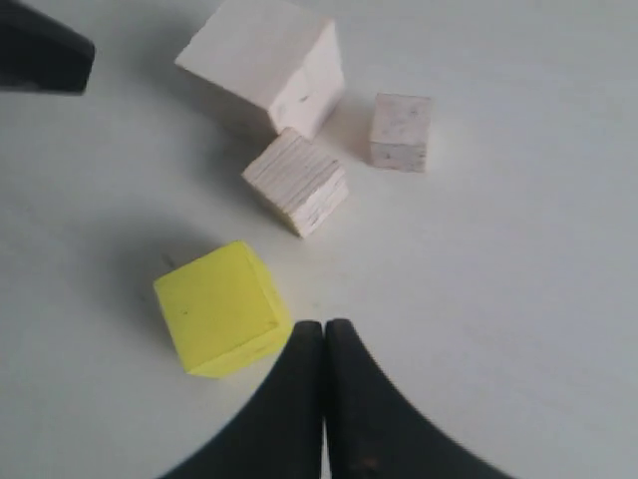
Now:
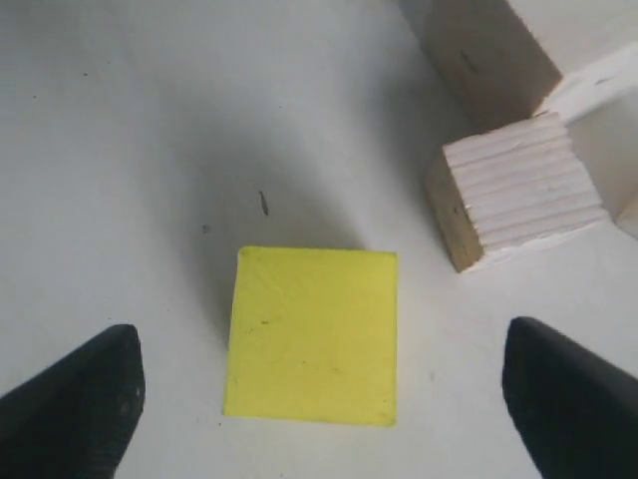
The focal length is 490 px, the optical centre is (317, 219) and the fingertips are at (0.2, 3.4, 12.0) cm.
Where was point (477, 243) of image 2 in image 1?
[285, 213]
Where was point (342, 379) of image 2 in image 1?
[240, 317]
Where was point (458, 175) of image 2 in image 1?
[257, 183]
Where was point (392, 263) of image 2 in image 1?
[238, 245]
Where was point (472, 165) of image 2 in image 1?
[261, 174]
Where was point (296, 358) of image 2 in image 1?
[210, 321]
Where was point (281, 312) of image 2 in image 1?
[191, 303]
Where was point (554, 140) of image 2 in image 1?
[295, 141]
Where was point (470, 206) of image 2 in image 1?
[270, 196]
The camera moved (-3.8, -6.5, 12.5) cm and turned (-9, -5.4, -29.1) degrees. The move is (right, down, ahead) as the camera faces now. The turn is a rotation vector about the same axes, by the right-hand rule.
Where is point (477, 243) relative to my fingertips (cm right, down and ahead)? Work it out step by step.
Same point in image 1: (285, 213)
Lens distortion: small
With the camera's turn undone = (285, 213) rotated by (9, 5.4, 29.1) degrees = (356, 135)
Disparity in x = 356 - 477 = -121 px
Pixels from centre = 356 - 317 = 39 px
Depth = (focal length * move right - pixels from centre * move ahead) / disparity = (490 * (-3.8) - 39 * 12.5) / (-121) = (-1862 - 487.5) / (-121) = -2349.5 / (-121) = 19.4 cm
Right of the camera = (x - centre x) * depth / focal length = (477 - 317) * 19.4 / 490 = 6.3 cm
Down from the camera = (y - centre y) * depth / focal length = (243 - 219) * 19.4 / 490 = 1.0 cm
Offset = (right, down, depth) - fingertips = (6.3, 1.0, 19.4) - (0.2, 3.4, 12.0) = (6.1, -2.4, 7.4) cm
Between the fingers? no
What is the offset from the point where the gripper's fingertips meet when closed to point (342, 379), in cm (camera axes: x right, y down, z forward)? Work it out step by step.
Same point in image 1: (240, 317)
Lens distortion: small
With the camera's turn undone = (240, 317) rotated by (9, 5.4, 29.1) degrees = (268, 204)
Disparity in y = 204 - 379 = -175 px
Pixels from centre = 204 - 219 = -15 px
Depth = (focal length * move down - pixels from centre * move ahead) / disparity = (490 * (-6.5) - (-15) * 12.5) / (-175) = (-3185 - (-187.5)) / (-175) = -2997.5 / (-175) = 17.1 cm
Right of the camera = (x - centre x) * depth / focal length = (342 - 317) * 17.1 / 490 = 0.9 cm
Down from the camera = (y - centre y) * depth / focal length = (379 - 219) * 17.1 / 490 = 5.6 cm
Offset = (right, down, depth) - fingertips = (0.9, 5.6, 17.1) - (0.2, 3.4, 12.0) = (0.7, 2.2, 5.1) cm
Between the fingers? no
